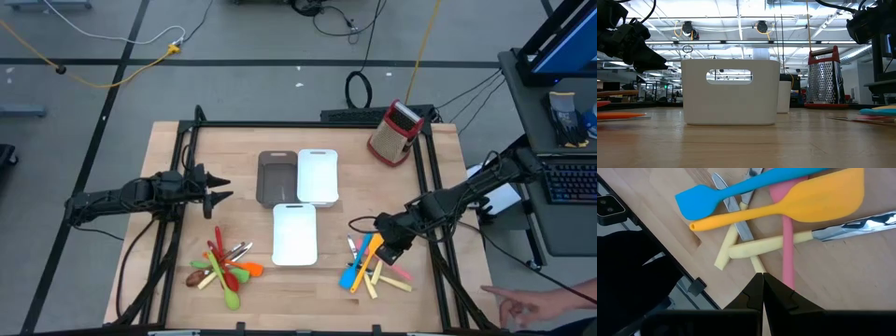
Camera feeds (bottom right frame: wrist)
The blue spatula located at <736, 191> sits seventeen centimetres from the camera.
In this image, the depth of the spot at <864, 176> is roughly thirteen centimetres.
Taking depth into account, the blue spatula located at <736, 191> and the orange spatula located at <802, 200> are seven centimetres apart.
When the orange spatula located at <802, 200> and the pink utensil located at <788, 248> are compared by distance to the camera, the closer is the orange spatula.
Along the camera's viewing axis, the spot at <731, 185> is seventeen centimetres out.
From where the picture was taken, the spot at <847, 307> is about nineteen centimetres away.
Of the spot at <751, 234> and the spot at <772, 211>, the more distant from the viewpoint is the spot at <751, 234>.
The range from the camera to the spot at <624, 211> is twenty-nine centimetres.
